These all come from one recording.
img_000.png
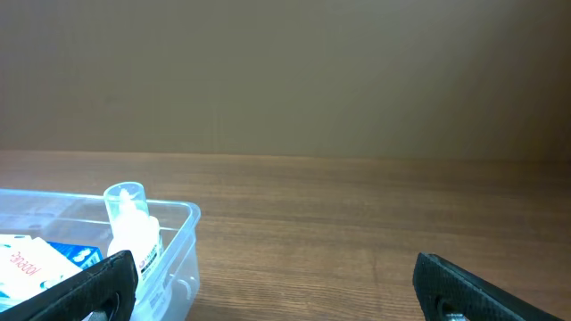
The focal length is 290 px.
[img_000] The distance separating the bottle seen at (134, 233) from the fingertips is 18.7 cm.
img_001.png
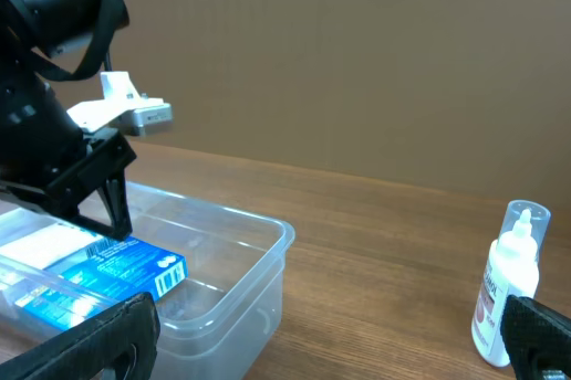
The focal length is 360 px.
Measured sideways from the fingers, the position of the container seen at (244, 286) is 6.3 cm left.
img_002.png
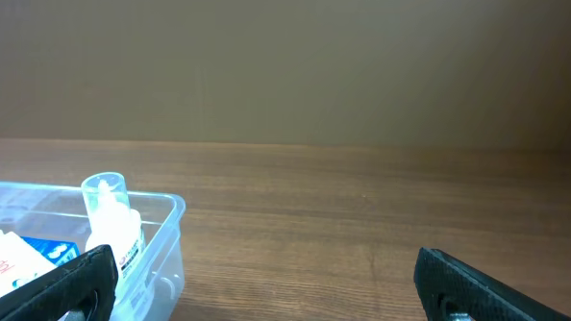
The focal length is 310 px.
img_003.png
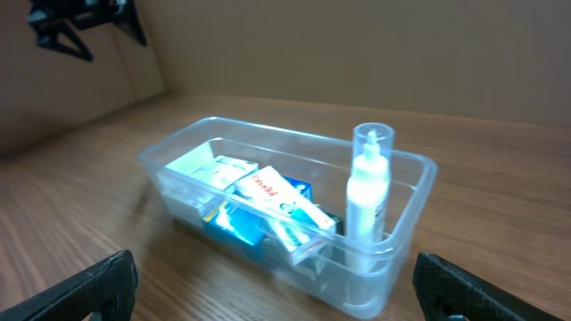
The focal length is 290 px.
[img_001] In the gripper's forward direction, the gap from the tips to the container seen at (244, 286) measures 11.1 cm.
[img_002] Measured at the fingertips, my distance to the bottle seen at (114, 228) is 18.8 cm.
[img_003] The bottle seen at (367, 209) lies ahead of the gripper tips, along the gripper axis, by 12.1 cm.
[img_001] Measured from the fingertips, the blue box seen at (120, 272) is 31.4 cm away.
